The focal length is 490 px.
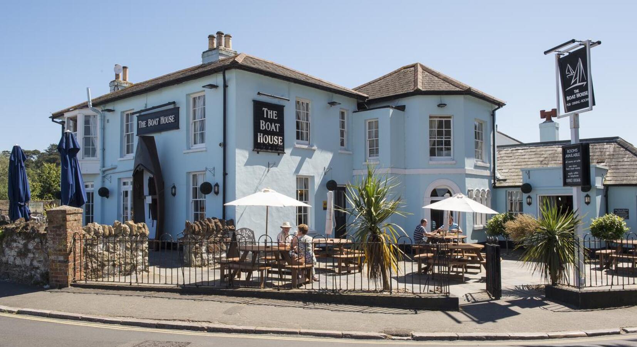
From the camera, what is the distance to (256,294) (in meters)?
10.6

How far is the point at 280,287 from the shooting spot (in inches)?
436

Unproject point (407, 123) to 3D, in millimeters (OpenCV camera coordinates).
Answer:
(3660, -2040, 20328)

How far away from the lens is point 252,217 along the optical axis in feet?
54.9

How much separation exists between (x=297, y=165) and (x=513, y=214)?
384 inches

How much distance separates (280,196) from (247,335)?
19.7 feet

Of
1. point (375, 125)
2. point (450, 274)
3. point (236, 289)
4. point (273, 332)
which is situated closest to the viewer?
point (273, 332)

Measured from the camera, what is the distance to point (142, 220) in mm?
19203

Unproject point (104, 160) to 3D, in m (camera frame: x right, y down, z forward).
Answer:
(-9.36, -0.58, 21.58)

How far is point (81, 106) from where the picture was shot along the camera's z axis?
75.4 feet

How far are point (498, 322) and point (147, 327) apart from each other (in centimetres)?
622

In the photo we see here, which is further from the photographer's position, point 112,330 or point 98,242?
point 98,242

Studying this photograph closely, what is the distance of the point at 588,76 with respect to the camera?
11234 millimetres

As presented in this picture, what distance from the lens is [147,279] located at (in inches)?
465

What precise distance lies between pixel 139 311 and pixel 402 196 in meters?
12.8

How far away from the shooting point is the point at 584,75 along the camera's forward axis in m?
11.3

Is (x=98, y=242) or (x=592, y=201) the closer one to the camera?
(x=98, y=242)

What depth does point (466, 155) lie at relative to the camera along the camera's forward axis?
2005 cm

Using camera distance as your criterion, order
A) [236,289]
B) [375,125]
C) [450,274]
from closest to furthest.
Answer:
1. [236,289]
2. [450,274]
3. [375,125]

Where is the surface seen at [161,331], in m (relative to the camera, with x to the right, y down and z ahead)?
(-2.67, 2.68, 8.37)

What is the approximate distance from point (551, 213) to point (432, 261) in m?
3.08

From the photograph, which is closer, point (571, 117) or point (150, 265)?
point (571, 117)

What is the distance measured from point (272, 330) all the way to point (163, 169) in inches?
474
